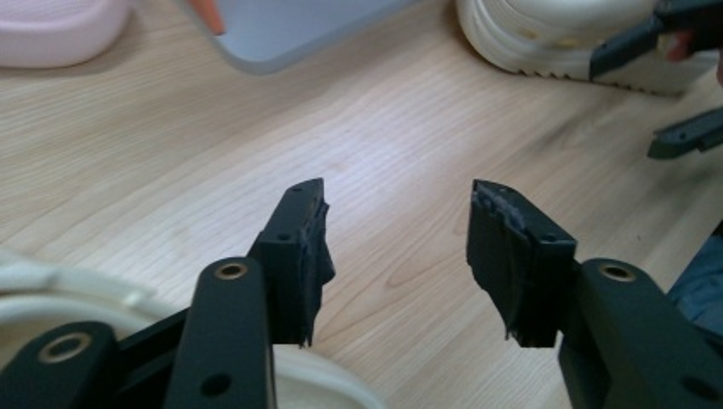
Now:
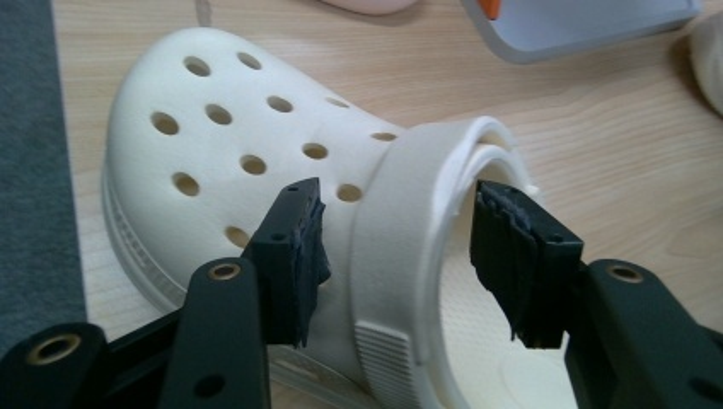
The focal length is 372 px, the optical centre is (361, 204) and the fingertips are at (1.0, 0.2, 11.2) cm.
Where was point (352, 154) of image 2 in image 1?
out of view
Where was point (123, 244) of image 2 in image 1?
out of view
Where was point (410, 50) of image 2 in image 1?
[126, 96]
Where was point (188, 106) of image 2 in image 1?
out of view
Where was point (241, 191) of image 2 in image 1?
out of view
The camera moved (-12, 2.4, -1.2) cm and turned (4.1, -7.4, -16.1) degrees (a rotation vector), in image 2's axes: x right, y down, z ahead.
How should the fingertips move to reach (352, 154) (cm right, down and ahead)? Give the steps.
Same point in image 1: out of view, so can't triangulate
Depth by eye ≈ 12.3 cm
Right of the camera = (x - centre x) × depth / focal length = (352 - 361) × 12.3 / 372 = -0.3 cm
Down from the camera = (y - centre y) × depth / focal length = (154 - 204) × 12.3 / 372 = -1.7 cm
From the fingertips = (right, down, depth) - fingertips = (-0.3, -1.7, 12.3) - (1.0, 0.2, 11.2) = (-1.3, -1.9, 1.1) cm
Would the fingertips close on that exact spot? no
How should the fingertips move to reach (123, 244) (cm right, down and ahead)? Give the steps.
Same point in image 1: out of view, so can't triangulate
Depth by eye ≈ 14.2 cm
Right of the camera = (x - centre x) × depth / focal length = (123 - 361) × 14.2 / 372 = -9.1 cm
Down from the camera = (y - centre y) × depth / focal length = (244 - 204) × 14.2 / 372 = 1.5 cm
From the fingertips = (right, down, depth) - fingertips = (-9.1, 1.5, 14.2) - (1.0, 0.2, 11.2) = (-10.1, 1.3, 3.0) cm
Would the fingertips close on that exact spot? no
